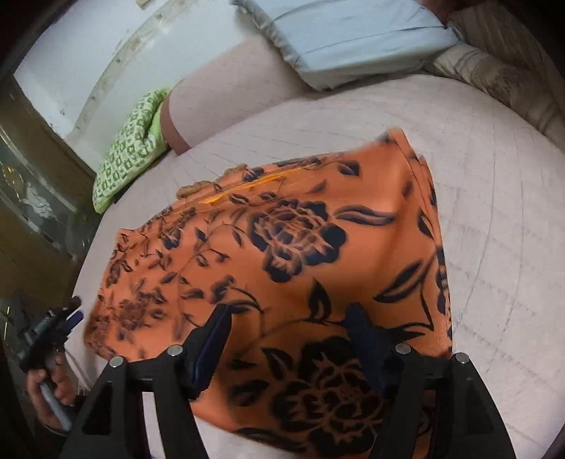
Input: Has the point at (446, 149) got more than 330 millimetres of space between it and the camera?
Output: no
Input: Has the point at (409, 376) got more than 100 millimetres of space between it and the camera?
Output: no
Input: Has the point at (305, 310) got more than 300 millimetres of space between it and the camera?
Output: no
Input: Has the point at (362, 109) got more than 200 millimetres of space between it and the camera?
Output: yes
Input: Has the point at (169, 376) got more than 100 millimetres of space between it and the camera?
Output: no
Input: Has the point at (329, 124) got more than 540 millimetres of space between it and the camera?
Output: no
